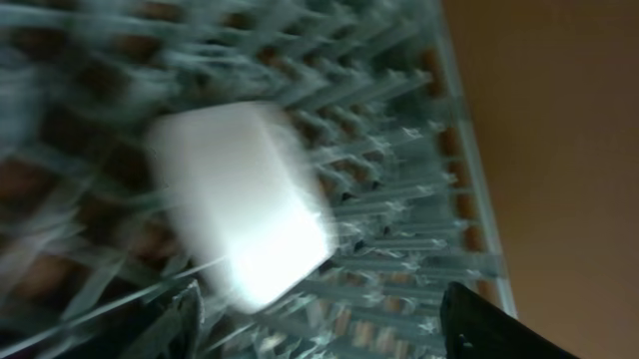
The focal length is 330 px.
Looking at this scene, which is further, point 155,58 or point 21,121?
point 155,58

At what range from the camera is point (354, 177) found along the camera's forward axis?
14.50 inches

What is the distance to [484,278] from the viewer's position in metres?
0.411

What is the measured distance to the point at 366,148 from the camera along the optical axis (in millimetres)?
391

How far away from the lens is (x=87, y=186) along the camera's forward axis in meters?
0.196

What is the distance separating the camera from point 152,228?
0.714 ft

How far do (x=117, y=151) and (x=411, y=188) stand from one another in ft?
1.072

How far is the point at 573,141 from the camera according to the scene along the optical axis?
36.9 cm

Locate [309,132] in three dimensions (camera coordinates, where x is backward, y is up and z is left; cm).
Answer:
(-33.0, 4.7, 0.8)

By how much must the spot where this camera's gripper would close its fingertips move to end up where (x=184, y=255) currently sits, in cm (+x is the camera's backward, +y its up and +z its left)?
(-13.2, -2.0, 9.3)

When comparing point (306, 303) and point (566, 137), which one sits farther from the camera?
point (566, 137)

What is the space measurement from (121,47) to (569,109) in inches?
17.59

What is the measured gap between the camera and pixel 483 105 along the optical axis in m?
0.422

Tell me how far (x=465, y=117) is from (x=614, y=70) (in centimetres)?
15.0

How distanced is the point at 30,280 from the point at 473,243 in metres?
0.434

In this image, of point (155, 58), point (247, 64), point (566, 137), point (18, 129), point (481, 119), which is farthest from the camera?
point (481, 119)

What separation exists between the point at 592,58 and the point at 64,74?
480 millimetres

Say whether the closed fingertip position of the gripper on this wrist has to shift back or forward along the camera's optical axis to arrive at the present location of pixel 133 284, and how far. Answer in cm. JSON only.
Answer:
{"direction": "forward", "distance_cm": 10.8}

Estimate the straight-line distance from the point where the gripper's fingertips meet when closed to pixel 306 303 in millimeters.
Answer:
212

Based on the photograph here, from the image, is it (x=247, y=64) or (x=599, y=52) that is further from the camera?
(x=599, y=52)

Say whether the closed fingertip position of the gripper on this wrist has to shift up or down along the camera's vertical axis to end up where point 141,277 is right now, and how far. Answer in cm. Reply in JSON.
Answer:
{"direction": "down", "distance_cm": 2.9}

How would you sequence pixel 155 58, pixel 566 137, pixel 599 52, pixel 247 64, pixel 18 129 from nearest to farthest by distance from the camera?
1. pixel 18 129
2. pixel 155 58
3. pixel 247 64
4. pixel 599 52
5. pixel 566 137

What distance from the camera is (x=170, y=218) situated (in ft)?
0.737

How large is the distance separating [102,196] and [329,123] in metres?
0.223

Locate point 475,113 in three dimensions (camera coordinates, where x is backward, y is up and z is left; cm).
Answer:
(-43.0, 8.7, -21.2)

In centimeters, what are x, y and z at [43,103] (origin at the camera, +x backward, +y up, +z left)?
(-18.7, 4.4, 15.9)

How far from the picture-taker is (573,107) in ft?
1.192
